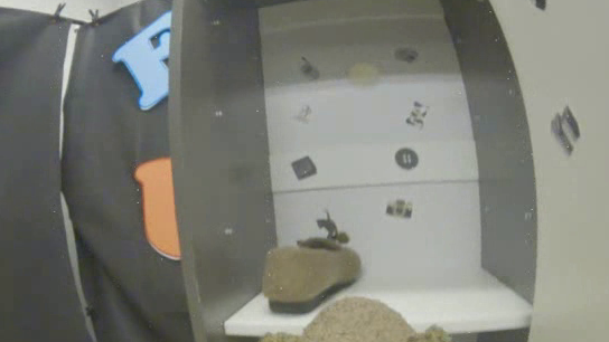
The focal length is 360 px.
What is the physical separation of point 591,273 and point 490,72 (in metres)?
0.33

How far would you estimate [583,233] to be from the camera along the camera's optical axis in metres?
0.22

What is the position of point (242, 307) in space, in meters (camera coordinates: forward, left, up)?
(0.426, 0.080, -0.199)

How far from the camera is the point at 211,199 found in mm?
412

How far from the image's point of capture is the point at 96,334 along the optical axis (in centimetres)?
87.6

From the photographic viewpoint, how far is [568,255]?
238 millimetres

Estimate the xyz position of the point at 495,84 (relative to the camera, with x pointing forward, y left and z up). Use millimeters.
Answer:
(420, -248, 148)

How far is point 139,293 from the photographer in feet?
2.77

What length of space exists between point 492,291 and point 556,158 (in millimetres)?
244

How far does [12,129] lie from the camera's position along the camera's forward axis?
81.9 cm

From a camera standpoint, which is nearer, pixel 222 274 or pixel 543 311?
pixel 543 311

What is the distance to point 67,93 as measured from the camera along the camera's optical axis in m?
1.02

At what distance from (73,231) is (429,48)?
108.6 cm

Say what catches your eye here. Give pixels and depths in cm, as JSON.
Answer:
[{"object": "shelf", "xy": [449, 305], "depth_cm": 37.8}]

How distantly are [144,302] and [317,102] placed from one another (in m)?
0.72

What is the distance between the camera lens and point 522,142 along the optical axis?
1.184ft

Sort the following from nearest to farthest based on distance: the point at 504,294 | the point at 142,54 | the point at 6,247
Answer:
the point at 504,294 < the point at 6,247 < the point at 142,54

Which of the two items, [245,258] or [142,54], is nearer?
[245,258]
